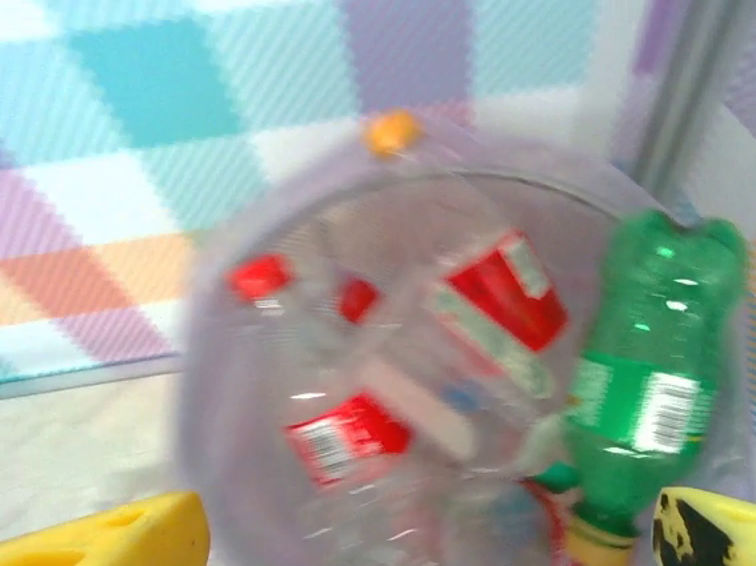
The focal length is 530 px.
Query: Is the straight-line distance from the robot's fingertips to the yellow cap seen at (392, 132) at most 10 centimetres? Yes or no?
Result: no
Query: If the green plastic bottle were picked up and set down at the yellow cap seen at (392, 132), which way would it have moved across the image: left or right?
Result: left
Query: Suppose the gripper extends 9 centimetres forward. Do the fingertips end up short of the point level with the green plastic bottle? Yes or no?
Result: yes
